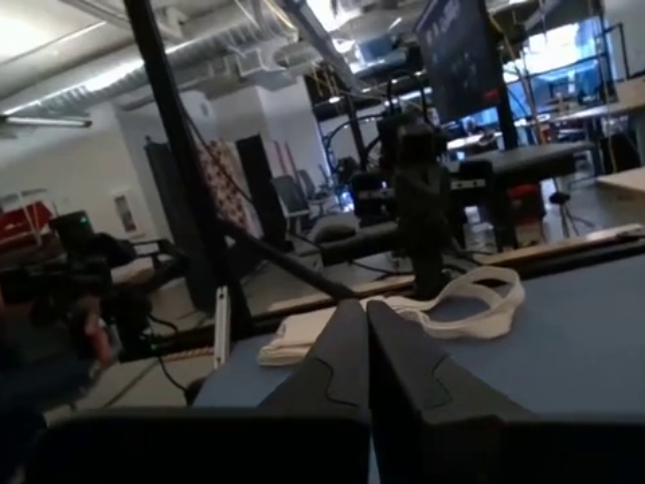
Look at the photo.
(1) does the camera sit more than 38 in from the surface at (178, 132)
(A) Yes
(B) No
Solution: B
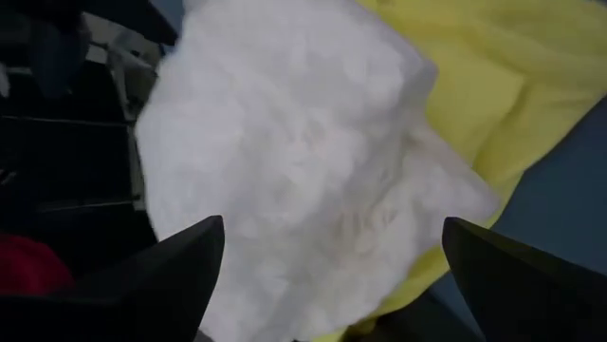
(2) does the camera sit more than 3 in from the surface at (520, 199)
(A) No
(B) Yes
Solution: B
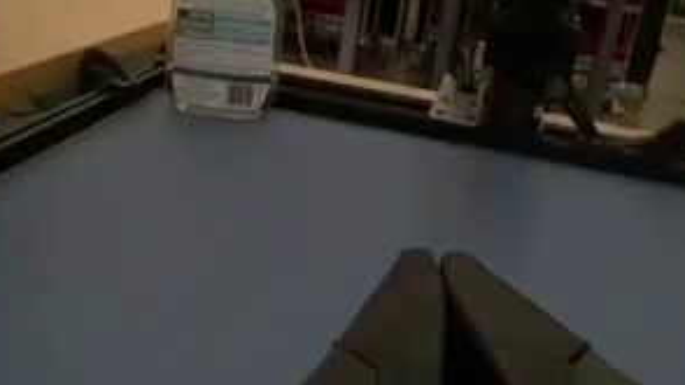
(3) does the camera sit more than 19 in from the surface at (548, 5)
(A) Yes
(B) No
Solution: A
